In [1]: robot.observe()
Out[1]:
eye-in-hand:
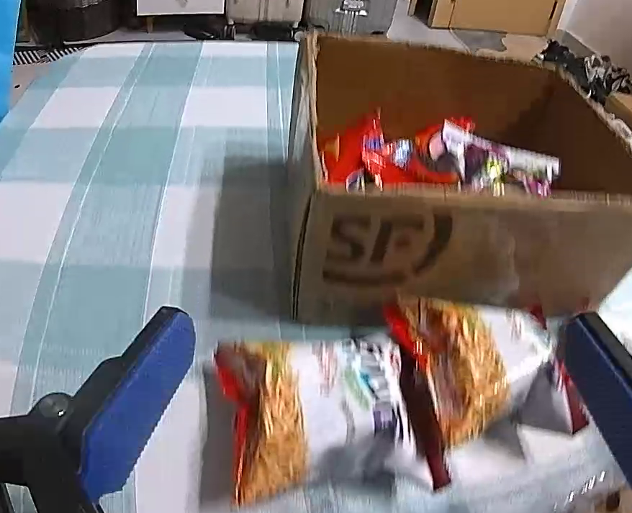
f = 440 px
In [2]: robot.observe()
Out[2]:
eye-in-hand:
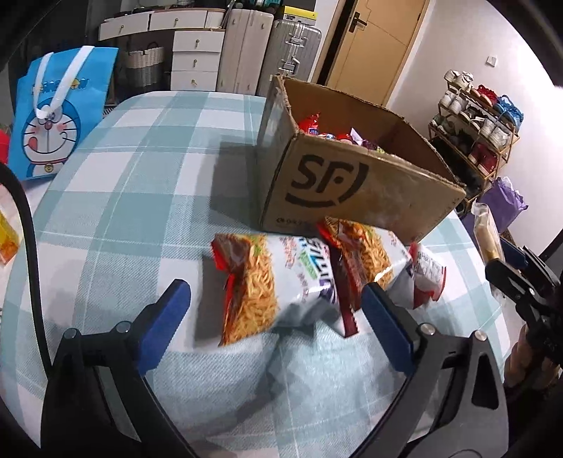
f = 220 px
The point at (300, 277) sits 15.5cm from the camera.
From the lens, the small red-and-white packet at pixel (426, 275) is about 22.8cm away.
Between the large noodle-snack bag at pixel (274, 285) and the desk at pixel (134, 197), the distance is 21.5cm.
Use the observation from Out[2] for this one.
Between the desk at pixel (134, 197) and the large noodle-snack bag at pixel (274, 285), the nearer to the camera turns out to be the large noodle-snack bag.
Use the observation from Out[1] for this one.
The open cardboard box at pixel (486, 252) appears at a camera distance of 24.2cm.
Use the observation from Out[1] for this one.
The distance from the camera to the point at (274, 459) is 19.6cm.
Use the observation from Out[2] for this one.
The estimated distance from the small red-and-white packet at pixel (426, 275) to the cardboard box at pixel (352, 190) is 16.3cm.
